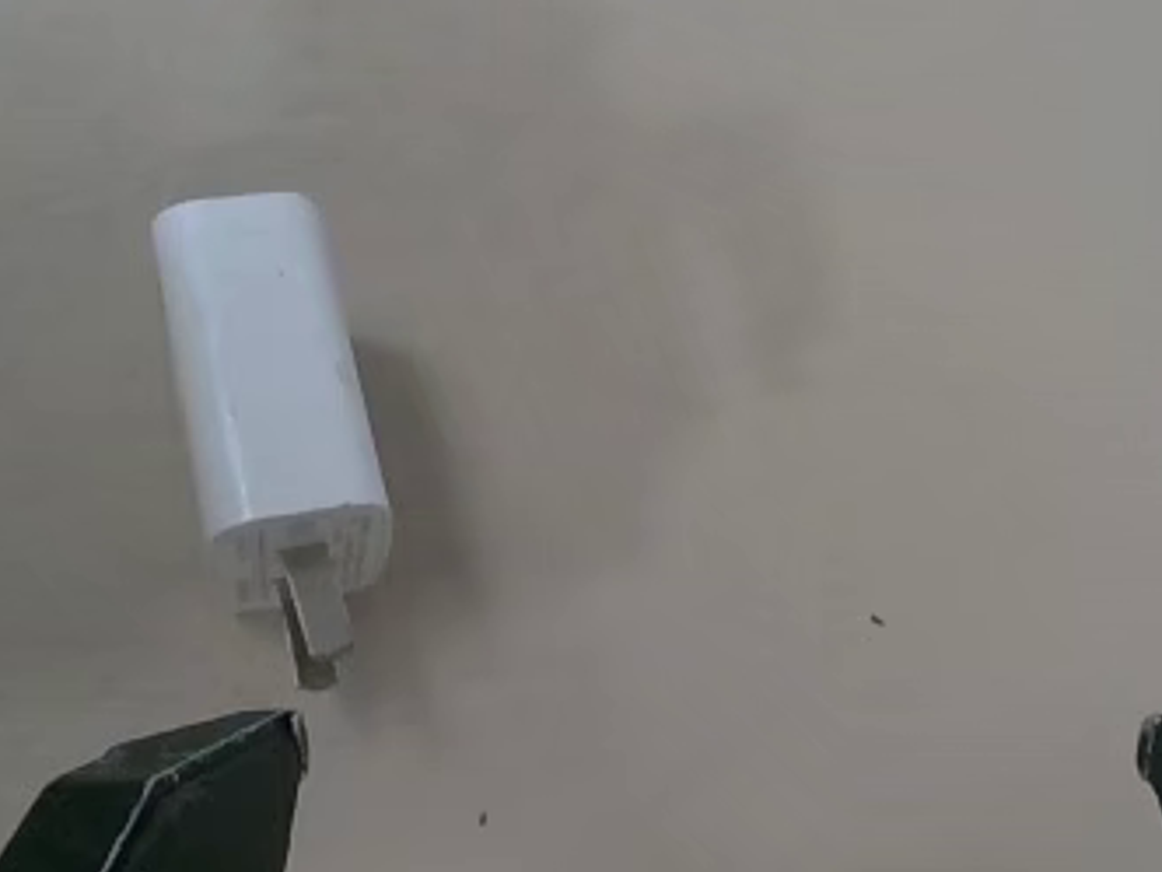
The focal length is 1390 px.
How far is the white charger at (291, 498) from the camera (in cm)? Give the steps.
Actual size ~ 6.6 cm
Edge pixels: (232, 197), (329, 684)
Apparent size = sqrt((329 - 232)**2 + (684 - 197)**2) = 497 px
Depth = focal length * actual size / apparent size = 1390 * 6.6 / 497 = 18.5 cm
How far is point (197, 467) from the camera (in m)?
0.173
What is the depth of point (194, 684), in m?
0.187
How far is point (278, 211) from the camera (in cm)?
18.3
